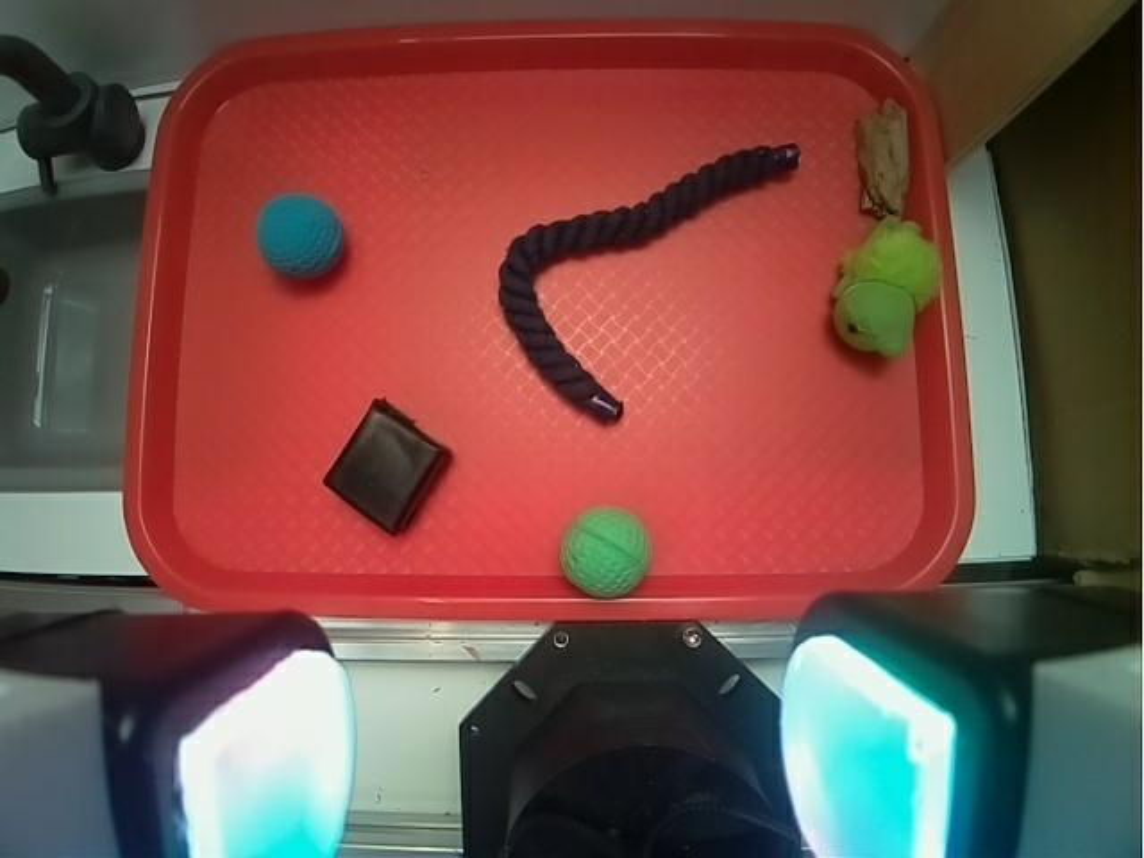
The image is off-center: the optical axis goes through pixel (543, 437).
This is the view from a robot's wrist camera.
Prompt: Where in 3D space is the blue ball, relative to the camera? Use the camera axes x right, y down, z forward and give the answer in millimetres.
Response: (-113, -94, 270)

